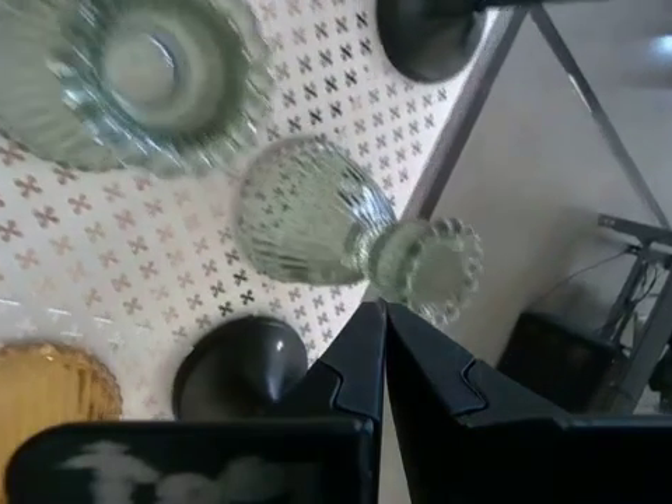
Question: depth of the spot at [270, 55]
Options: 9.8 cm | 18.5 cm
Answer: 18.5 cm

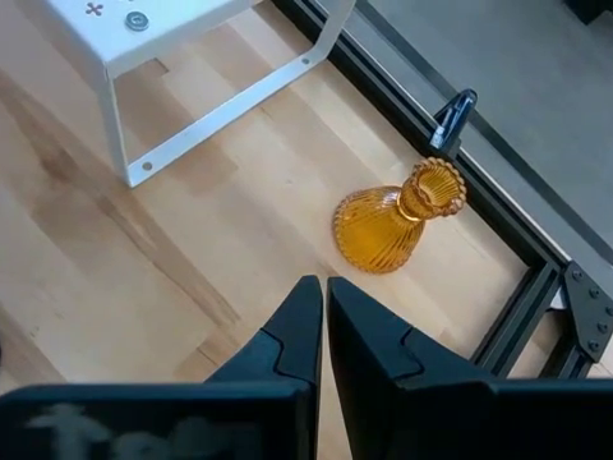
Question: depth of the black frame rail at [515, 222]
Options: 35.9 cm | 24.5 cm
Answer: 35.9 cm

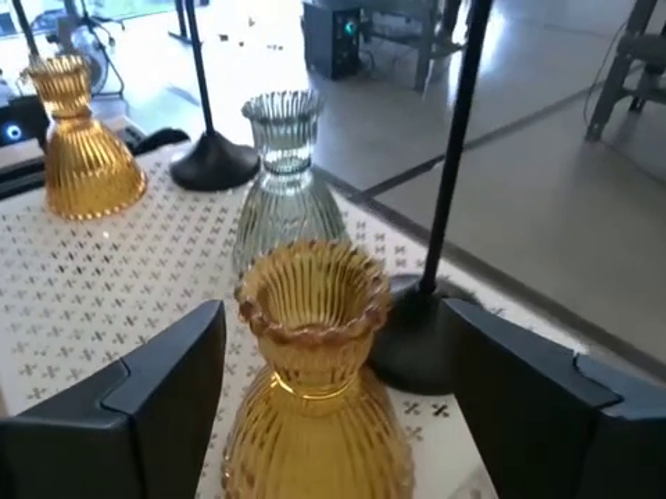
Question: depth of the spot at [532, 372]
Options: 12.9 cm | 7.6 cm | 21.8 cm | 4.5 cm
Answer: 7.6 cm

